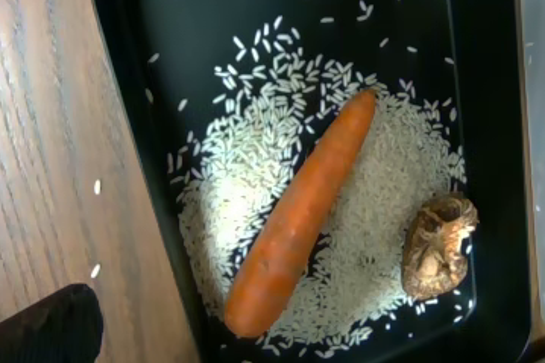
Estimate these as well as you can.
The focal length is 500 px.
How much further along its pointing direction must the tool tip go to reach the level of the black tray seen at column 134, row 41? 13.7 cm
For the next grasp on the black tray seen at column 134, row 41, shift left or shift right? left
